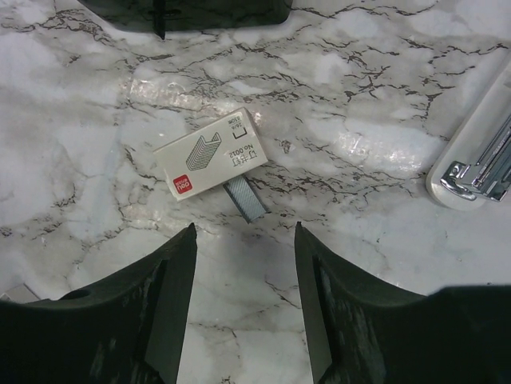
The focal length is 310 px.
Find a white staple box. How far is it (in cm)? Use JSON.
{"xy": [211, 153], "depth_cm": 16.2}
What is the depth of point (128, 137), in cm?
18.2
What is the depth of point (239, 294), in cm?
18.6
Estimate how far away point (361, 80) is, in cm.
16.4
